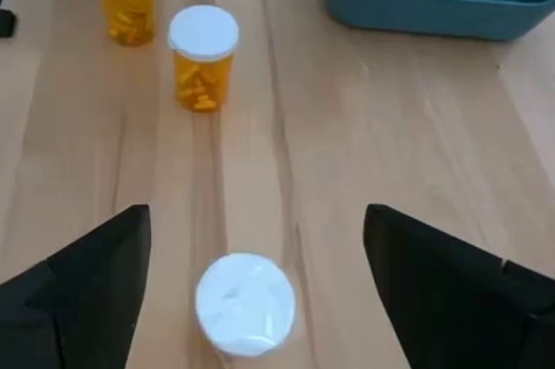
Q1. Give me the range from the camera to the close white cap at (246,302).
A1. 19.8 cm

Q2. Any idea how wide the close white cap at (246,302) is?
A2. 4.4 cm

